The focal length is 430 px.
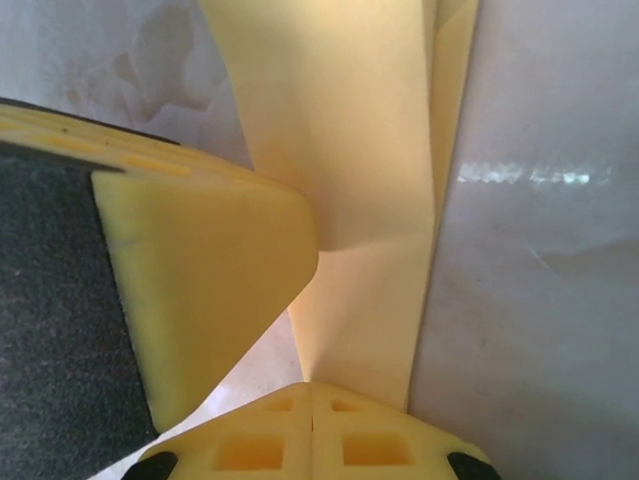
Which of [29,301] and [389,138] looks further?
[389,138]

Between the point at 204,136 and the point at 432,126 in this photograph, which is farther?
the point at 204,136

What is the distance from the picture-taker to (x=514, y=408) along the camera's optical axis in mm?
66

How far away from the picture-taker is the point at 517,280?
6.3 cm

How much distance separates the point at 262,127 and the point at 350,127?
2.3 cm

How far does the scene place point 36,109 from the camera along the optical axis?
0.251 ft

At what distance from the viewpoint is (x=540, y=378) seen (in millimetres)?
63

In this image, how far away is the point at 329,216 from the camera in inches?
3.20

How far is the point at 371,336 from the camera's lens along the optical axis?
0.081 metres

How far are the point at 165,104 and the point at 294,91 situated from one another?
47 mm

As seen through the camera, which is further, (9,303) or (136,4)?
(136,4)

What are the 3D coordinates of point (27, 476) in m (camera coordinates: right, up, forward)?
(-0.036, -0.029, 0.052)

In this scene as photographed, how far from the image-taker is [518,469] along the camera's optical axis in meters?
0.067

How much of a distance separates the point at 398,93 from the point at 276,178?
3.2 centimetres

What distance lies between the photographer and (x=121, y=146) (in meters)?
0.069

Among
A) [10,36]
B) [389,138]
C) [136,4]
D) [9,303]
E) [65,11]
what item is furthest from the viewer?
[10,36]

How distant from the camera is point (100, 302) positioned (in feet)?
0.164

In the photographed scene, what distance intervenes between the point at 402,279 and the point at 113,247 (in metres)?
0.046

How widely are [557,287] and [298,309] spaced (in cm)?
5.0

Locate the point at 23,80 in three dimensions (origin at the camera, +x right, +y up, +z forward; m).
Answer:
(-0.119, 0.064, 0.170)

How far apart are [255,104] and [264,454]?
6.6 cm

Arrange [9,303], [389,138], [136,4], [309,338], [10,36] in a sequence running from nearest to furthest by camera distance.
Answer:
[9,303], [389,138], [309,338], [136,4], [10,36]

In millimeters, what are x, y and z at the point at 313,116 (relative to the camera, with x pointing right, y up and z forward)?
(-1, 23, 80)
